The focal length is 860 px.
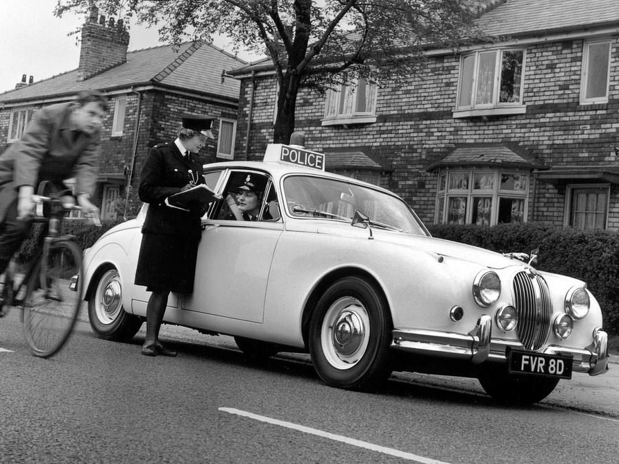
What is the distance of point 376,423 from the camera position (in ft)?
16.7

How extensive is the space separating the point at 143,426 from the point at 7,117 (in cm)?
3851

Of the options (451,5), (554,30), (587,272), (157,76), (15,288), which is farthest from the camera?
(157,76)

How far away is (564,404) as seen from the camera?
723 cm

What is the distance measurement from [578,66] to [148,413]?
700 inches

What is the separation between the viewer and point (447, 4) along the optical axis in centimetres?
1626

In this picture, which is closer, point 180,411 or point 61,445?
point 61,445

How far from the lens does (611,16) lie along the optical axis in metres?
19.8

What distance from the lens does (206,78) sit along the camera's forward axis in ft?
115

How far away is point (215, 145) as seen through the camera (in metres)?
34.3

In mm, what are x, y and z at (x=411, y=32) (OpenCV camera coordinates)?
(2013, -3932, 16998)

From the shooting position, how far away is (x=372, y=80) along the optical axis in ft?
67.5

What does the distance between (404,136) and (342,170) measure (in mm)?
1941

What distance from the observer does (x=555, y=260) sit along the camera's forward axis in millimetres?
14197

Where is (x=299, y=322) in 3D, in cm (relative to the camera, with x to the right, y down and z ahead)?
(-8, 71, 677)

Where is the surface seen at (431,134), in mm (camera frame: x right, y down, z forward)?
(3250, -2597, 22937)

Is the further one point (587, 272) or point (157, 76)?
point (157, 76)

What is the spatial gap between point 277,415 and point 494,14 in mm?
20582

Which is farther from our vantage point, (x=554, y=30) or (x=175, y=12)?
(x=554, y=30)

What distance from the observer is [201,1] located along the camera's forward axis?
55.4 ft

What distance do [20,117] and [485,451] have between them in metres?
38.1

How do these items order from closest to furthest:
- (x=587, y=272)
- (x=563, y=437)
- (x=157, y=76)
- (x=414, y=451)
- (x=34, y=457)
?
(x=34, y=457) < (x=414, y=451) < (x=563, y=437) < (x=587, y=272) < (x=157, y=76)

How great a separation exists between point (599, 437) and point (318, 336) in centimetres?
215
